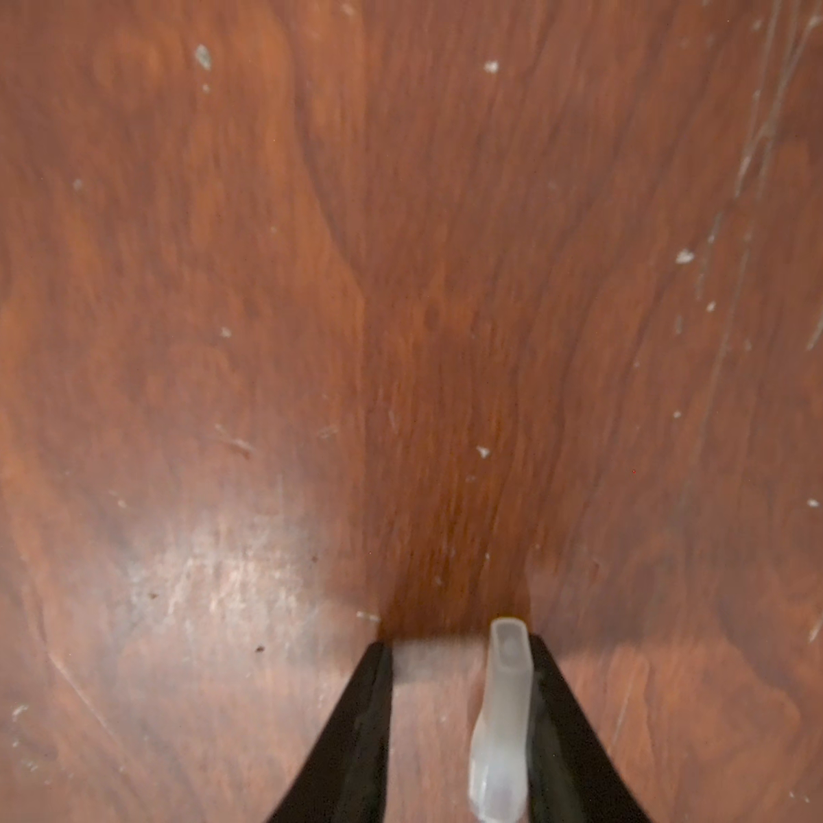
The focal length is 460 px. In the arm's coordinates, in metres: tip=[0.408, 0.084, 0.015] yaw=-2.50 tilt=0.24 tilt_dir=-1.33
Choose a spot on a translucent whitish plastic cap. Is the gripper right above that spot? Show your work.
Translucent whitish plastic cap: pixel (498, 752)
Going straight down, the gripper lands at: (461, 656)
Gap right in the image: about 0.007 m
Gap up in the image: about -0.017 m
Image right, in the arm's axes = (cos(yaw), sin(yaw)) = (cos(-2.50), sin(-2.50)) = (-0.801, -0.598)
Image up, in the arm's axes = (-sin(yaw), cos(yaw)) = (0.598, -0.801)
Move = gap right * image right + gap up * image up = 0.007 * (-0.801, -0.598) + (-0.017) * (0.598, -0.801) = (-0.016, 0.009) m
Target = tip + move = (0.408, 0.084) + (-0.016, 0.009) = (0.392, 0.093) m
Length of the move = sqrt((-0.016)^2 + 0.009^2) = 0.018 m
Lined up (within 0.02 m)? 0.018 < 0.02, so yes
